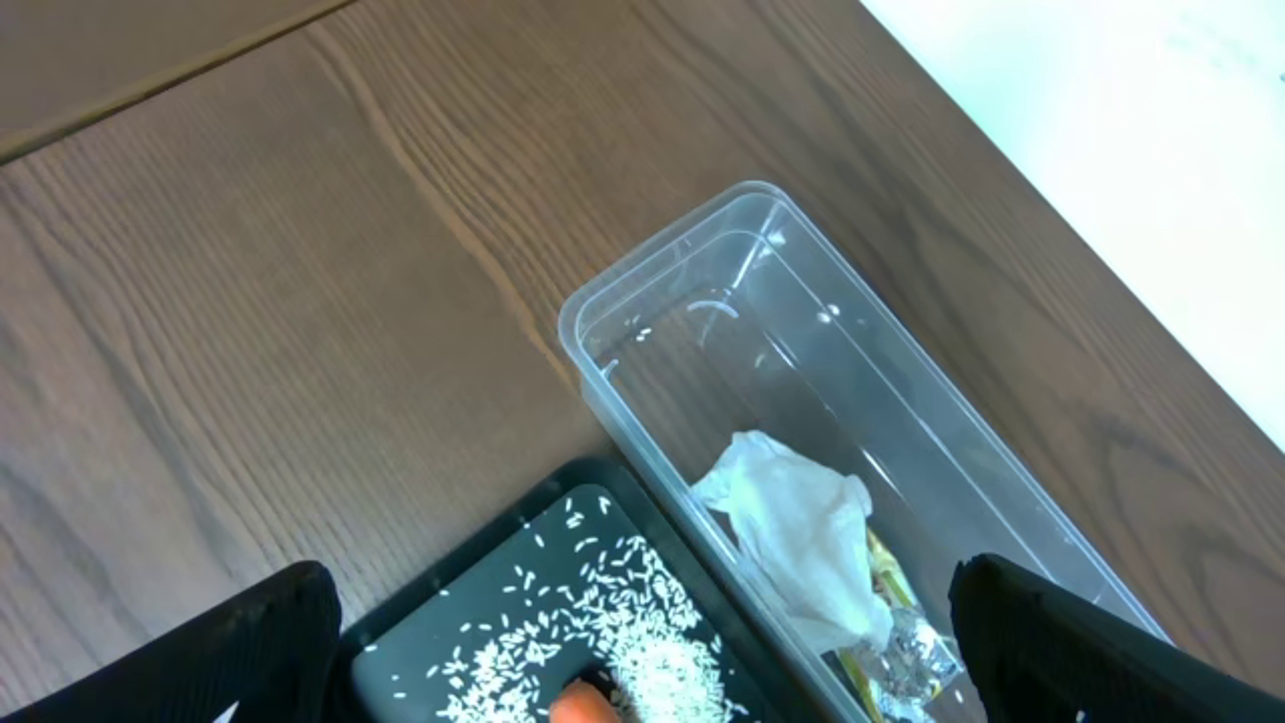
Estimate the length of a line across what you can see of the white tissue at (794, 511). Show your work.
Real size ≈ 13.2 cm
Edges: (741, 432), (884, 645)
Size in pixels = sqrt((884 - 741)^2 + (645 - 432)^2) = 257 px
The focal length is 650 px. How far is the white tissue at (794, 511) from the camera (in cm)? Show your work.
Distance from the camera = focal length * real size / size in pixels = 650 * 13.2 / 257 = 33.4 cm
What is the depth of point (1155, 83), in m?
0.363
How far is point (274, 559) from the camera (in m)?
0.332
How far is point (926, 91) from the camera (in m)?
0.483
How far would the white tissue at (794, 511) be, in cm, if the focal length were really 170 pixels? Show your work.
Distance from the camera = focal length * real size / size in pixels = 170 * 13.2 / 257 = 8.7 cm
